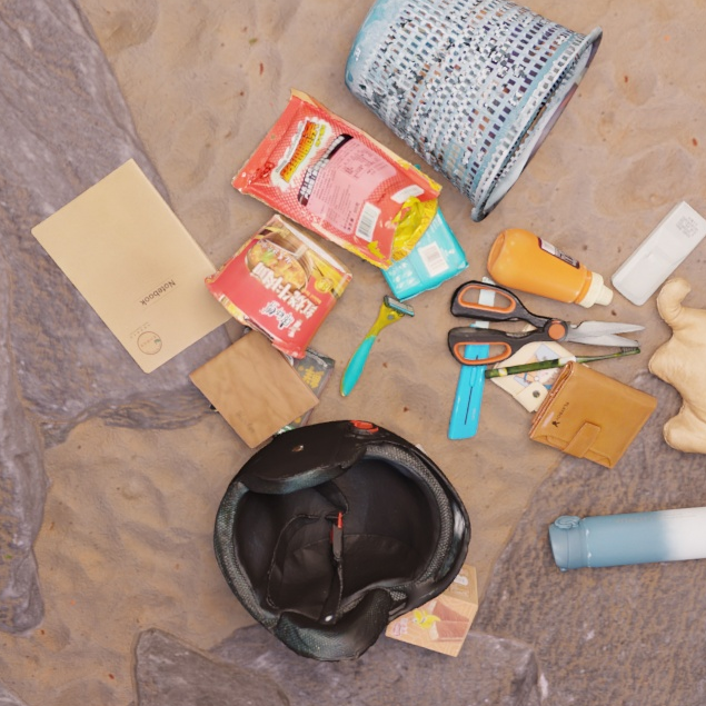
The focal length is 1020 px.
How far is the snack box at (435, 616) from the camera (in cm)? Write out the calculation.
Endpoints: (386, 636), (474, 568)
Real span ≈ 13.8 cm
Apparent span = √((474 - 386)² + (636 - 568)²) = 111 px
Depth = focal length · real span / apparent span = 1020 · 13.8 / 111 = 126.8 cm
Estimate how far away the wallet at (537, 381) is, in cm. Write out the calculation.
Endpoints: (557, 342), (515, 400)
Real span ≈ 8.6 cm
Apparent span = √((557 - 515)² + (400 - 342)²) = 72 px
Depth = focal length · real span / apparent span = 1020 · 8.6 / 72 = 121.8 cm
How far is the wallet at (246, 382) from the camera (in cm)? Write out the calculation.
Endpoints: (224, 349), (284, 426)
Real span ≈ 11.1 cm
Apparent span = √((284 - 224)² + (426 - 349)²) = 98 px
Depth = focal length · real span / apparent span = 1020 · 11.1 / 98 = 115.5 cm
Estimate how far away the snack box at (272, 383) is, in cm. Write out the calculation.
Endpoints: (238, 436), (333, 360)
Real span ≈ 14.3 cm
Apparent span = √((333 - 238)² + (436 - 360)²) = 122 px
Depth = focal length · real span / apparent span = 1020 · 14.3 / 122 = 119.6 cm
